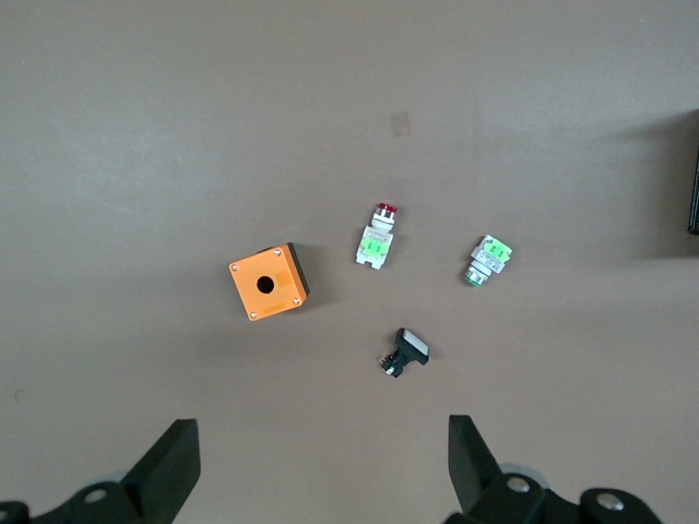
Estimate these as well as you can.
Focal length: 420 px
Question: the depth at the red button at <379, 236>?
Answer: The depth is 21.2 in.

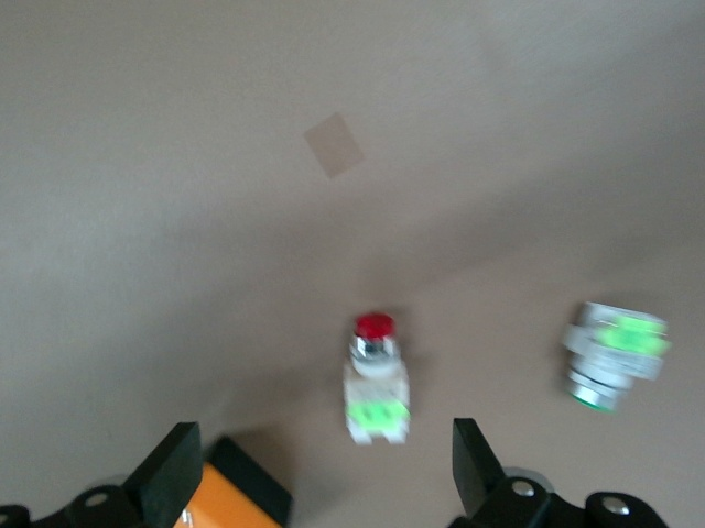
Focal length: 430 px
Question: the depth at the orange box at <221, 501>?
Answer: The depth is 10.0 in.

